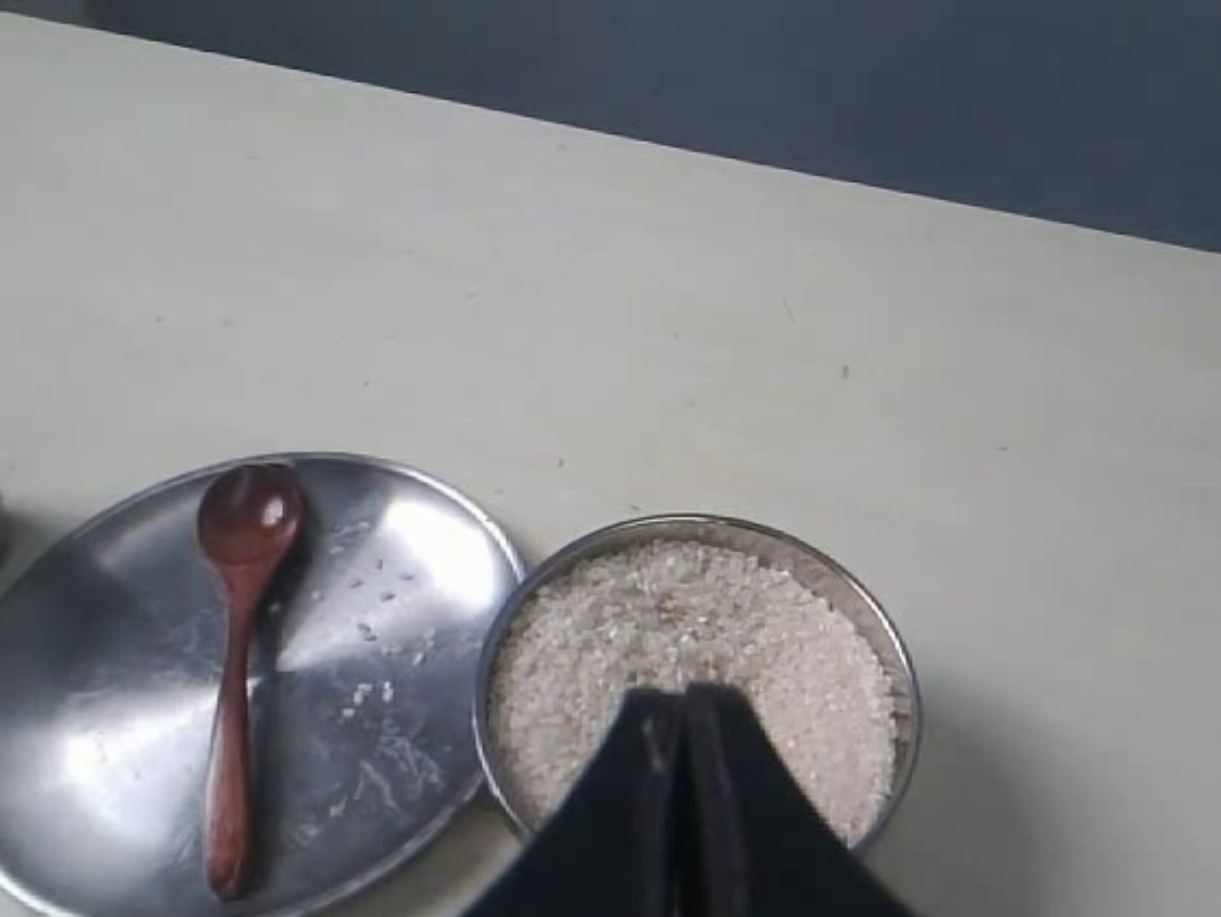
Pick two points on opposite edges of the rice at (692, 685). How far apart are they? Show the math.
True span ≈ 12.7 cm
Edge pixels: (493, 672), (892, 700)
Apparent span = sqrt((892 - 493)^2 + (700 - 672)^2) = 400 px
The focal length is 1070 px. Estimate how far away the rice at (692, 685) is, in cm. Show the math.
Depth = focal length * true span / apparent span = 1070 * 12.7 / 400 = 34.0 cm
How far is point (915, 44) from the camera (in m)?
0.836
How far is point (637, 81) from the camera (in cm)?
91.3
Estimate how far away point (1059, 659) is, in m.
0.427
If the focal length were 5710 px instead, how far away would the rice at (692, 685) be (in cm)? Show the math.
Depth = focal length * true span / apparent span = 5710 * 12.7 / 400 = 181.3 cm
